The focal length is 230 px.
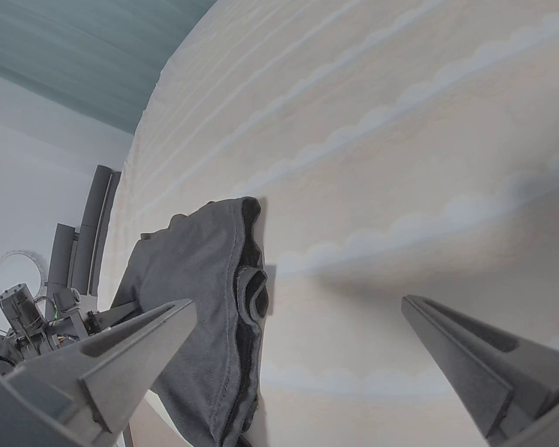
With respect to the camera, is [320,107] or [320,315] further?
[320,107]

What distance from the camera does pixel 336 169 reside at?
0.476 feet

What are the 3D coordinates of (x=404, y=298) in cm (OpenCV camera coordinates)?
(5.4, 3.4, 9.0)

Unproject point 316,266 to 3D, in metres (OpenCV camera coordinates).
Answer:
(0.023, 0.028, 0.143)

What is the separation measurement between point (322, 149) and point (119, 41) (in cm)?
194.3

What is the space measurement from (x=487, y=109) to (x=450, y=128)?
2.3 cm

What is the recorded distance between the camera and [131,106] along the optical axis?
171.1 cm

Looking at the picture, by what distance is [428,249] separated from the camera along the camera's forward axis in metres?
0.10

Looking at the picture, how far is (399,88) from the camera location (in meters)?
0.12

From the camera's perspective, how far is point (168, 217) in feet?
1.11

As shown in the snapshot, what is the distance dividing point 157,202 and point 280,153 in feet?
1.03

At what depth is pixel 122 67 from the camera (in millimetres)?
1308

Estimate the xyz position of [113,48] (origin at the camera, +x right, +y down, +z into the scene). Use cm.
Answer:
(-125.7, -122.0, 114.0)

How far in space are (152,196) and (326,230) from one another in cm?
41.5

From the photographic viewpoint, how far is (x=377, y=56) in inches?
5.22

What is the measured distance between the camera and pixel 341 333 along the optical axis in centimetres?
12.3

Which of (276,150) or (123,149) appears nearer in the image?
(276,150)

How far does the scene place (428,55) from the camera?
0.344 feet

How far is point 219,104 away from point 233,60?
0.10m

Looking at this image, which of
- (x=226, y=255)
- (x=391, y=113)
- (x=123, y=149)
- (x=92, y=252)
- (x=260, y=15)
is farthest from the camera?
(x=123, y=149)

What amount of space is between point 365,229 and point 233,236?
10.5 centimetres

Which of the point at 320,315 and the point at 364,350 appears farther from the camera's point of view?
the point at 320,315

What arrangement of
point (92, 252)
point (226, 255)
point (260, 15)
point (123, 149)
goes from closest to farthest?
point (226, 255) → point (260, 15) → point (92, 252) → point (123, 149)
